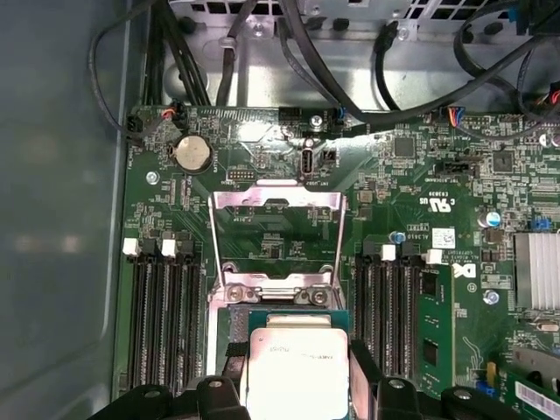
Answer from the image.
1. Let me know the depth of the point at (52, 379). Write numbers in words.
Fourteen centimetres.
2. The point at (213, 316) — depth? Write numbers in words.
Nineteen centimetres.
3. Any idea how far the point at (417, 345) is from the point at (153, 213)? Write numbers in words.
Sixteen centimetres.
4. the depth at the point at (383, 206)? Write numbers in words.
Twenty centimetres.
